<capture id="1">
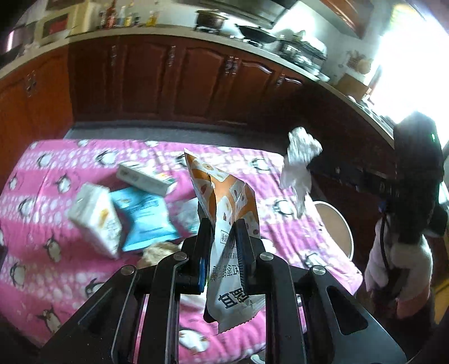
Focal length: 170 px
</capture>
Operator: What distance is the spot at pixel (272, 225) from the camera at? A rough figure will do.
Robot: 335 millimetres
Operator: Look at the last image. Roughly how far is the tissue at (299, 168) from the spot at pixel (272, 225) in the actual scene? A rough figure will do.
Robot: 191 millimetres
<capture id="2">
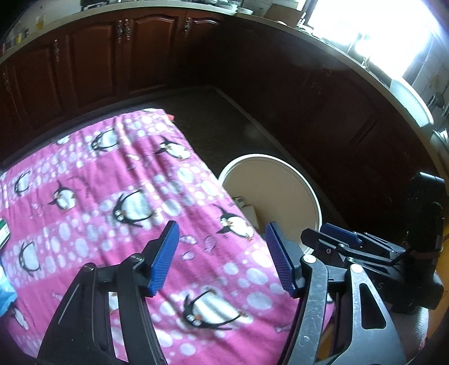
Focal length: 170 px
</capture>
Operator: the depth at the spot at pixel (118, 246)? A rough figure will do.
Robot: 159 millimetres
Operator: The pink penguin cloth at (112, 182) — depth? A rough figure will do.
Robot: 197 millimetres
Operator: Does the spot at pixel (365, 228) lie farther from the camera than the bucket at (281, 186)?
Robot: yes
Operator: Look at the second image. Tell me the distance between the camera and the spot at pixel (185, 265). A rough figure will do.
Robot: 165 millimetres
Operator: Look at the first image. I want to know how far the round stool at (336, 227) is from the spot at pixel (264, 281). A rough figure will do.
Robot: 682 millimetres
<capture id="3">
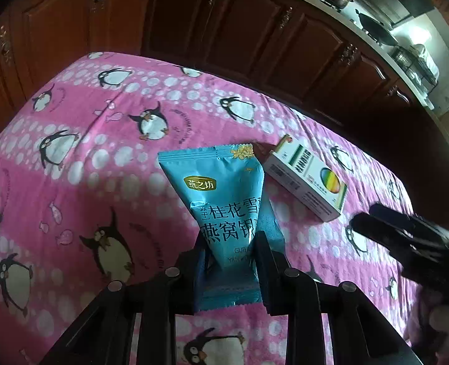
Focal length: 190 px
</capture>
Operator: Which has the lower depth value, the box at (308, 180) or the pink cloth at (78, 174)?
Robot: the pink cloth
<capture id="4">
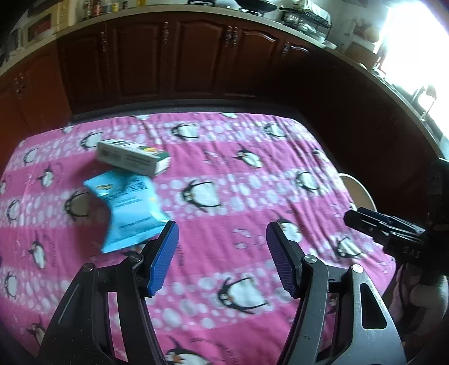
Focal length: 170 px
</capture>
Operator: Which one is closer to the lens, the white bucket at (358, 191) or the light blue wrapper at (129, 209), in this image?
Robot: the light blue wrapper
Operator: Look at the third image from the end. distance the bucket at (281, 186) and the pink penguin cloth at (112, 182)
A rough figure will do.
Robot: 417 millimetres
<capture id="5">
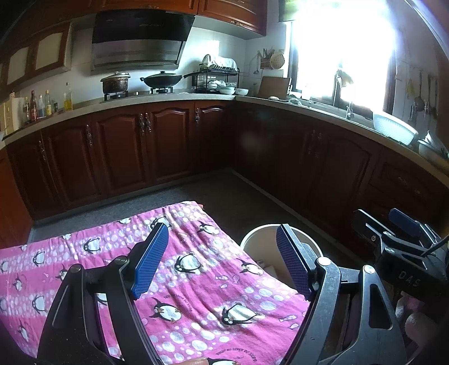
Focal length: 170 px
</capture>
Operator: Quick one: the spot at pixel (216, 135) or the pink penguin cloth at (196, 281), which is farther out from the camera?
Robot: the spot at pixel (216, 135)
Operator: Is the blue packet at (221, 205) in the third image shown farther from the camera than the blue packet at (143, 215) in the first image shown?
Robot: no
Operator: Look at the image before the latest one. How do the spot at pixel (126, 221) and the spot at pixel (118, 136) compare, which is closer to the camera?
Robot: the spot at pixel (126, 221)
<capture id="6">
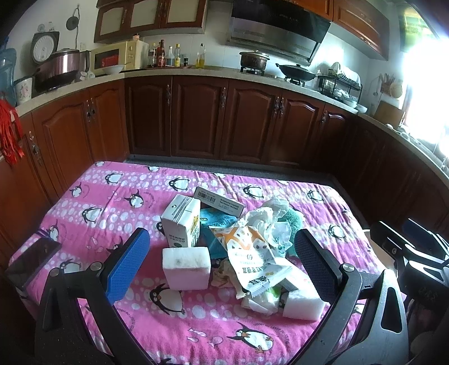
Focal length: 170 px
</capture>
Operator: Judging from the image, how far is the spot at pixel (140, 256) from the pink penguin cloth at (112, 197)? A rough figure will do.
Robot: 331 millimetres
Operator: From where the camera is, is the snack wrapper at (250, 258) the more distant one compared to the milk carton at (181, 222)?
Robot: yes
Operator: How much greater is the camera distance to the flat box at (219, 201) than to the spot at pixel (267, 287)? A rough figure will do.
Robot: 160 millimetres
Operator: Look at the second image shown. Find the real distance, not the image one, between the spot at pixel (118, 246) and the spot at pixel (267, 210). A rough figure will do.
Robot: 480 millimetres
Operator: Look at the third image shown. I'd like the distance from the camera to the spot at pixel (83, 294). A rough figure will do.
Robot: 100 millimetres
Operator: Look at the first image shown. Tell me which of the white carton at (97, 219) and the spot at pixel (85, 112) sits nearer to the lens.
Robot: the white carton at (97, 219)
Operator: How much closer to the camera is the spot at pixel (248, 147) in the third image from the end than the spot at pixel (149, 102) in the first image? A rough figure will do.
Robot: 756 millimetres
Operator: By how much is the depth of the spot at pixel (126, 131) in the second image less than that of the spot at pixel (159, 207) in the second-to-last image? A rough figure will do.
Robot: 1018 millimetres
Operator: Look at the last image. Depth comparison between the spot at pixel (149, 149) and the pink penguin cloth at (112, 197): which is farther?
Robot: the spot at pixel (149, 149)
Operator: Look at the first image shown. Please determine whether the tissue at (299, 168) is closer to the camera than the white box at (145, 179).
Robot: yes
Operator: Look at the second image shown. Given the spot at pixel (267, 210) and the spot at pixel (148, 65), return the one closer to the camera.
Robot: the spot at pixel (267, 210)
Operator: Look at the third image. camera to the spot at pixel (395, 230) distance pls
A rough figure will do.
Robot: 99 millimetres
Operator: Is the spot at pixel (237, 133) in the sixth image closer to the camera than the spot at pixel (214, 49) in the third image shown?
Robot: no
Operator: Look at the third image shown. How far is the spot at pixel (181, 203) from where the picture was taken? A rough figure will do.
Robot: 163 millimetres
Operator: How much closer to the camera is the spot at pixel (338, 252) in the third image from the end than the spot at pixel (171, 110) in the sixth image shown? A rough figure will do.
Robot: 935 millimetres
